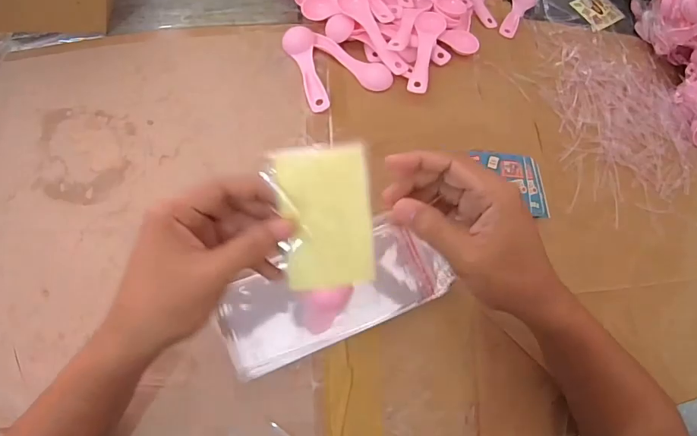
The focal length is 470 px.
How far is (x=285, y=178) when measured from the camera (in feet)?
0.959

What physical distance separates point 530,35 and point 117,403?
58.5cm

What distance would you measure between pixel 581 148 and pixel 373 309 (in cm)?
28.5

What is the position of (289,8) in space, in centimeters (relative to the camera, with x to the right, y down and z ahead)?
(-6.7, -25.2, 51.9)

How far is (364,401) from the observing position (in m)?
0.362

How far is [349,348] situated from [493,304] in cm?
12.7

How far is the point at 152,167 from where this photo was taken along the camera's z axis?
0.411m

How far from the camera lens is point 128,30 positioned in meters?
0.485

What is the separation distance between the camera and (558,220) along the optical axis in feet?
1.432

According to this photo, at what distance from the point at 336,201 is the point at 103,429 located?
0.237m

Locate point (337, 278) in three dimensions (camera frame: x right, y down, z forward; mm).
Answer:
(-7, 40, 304)

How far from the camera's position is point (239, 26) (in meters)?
0.494

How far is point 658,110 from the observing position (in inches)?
19.25

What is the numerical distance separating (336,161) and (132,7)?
0.404 metres

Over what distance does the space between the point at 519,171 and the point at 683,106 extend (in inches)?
12.21

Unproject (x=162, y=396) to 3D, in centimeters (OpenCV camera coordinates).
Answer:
(-14.9, 14.9, 34.2)

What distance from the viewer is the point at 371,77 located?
18.37 inches

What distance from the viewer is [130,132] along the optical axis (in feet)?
1.387
